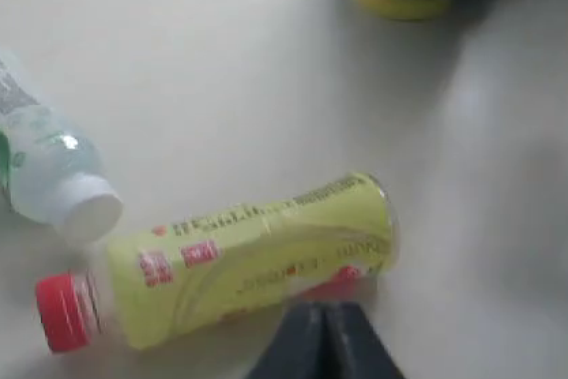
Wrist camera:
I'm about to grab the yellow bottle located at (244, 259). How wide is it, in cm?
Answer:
5.7 centimeters
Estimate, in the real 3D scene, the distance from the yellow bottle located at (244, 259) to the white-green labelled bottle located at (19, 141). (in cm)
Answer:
16.3 centimeters
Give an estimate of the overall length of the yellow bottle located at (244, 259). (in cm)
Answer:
19.6 centimeters
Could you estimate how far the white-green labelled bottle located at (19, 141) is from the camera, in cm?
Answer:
41.0 centimeters
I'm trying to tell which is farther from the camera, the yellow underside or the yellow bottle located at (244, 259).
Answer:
the yellow underside
